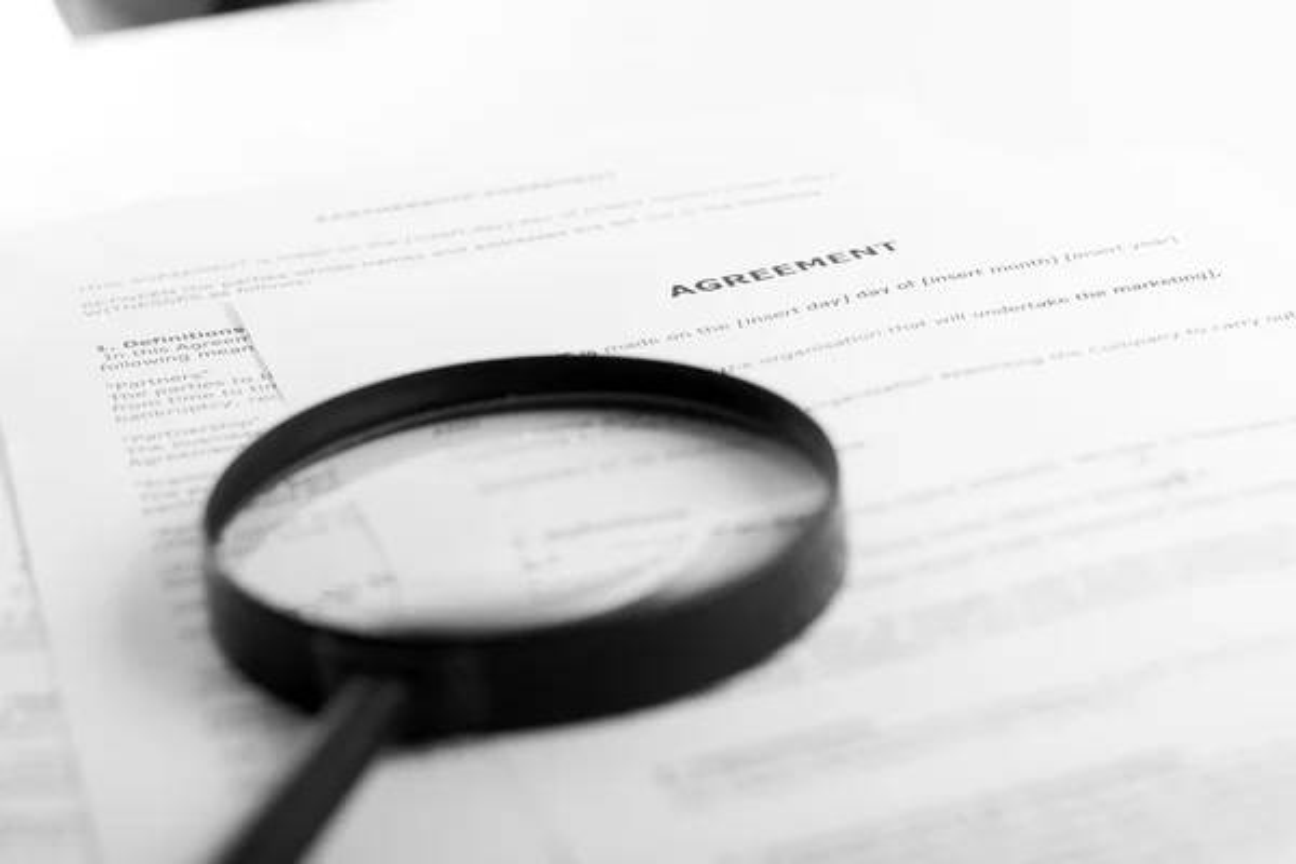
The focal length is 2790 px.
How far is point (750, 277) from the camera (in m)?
0.44
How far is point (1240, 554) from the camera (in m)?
0.35
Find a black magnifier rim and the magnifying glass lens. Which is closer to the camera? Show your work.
Black magnifier rim: at (554, 649), depth ≈ 31.5 cm
Magnifying glass lens: at (519, 521), depth ≈ 35.5 cm
Compare the depths: 31.5 < 35.5
Closer to the camera: black magnifier rim
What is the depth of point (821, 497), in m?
0.34
